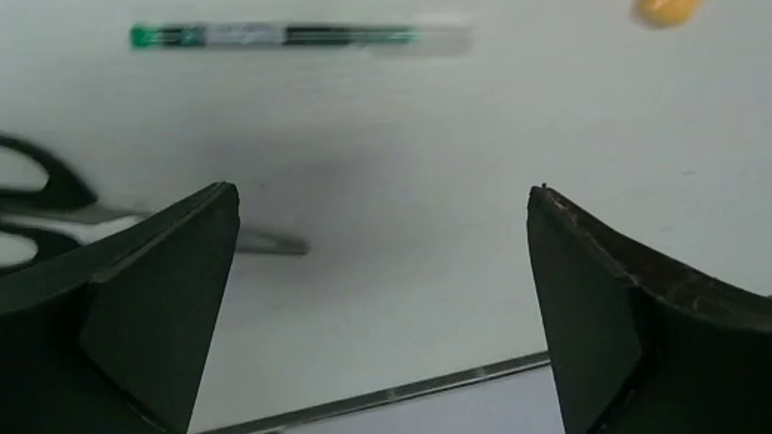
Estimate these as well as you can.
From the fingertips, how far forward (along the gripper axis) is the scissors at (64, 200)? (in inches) Looks like 1.9 in.
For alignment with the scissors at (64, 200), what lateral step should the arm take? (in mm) Should be 135 mm to the left.
